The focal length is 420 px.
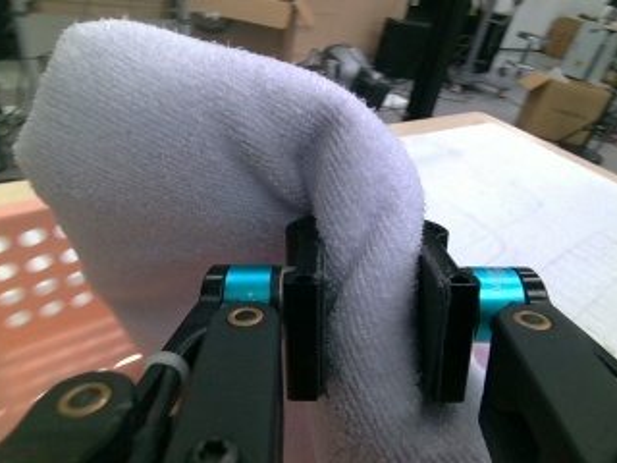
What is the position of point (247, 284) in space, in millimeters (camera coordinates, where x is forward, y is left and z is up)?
(79, 11, -10)

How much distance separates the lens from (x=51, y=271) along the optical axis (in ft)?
0.731

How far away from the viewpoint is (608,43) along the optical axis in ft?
10.495

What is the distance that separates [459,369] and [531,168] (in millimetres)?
587

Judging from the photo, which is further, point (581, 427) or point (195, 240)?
point (195, 240)

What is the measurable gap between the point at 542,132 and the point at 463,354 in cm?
310.0

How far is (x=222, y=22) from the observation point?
2.132m

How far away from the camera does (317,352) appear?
0.250ft

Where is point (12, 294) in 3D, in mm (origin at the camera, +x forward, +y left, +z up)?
(215, 149, -32)

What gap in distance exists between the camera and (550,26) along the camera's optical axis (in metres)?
4.009

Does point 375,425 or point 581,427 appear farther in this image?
point 375,425

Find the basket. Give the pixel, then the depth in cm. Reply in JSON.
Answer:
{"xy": [20, 290], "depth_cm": 21.7}

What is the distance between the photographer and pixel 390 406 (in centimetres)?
7.9

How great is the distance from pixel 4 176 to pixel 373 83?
6.205 ft

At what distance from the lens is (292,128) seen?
0.287ft

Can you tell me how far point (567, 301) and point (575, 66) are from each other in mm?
4048

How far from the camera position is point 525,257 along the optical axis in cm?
39.3

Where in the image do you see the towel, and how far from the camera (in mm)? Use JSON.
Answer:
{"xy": [203, 164], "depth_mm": 91}

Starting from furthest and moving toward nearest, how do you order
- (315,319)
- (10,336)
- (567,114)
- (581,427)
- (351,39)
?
1. (351,39)
2. (567,114)
3. (10,336)
4. (315,319)
5. (581,427)
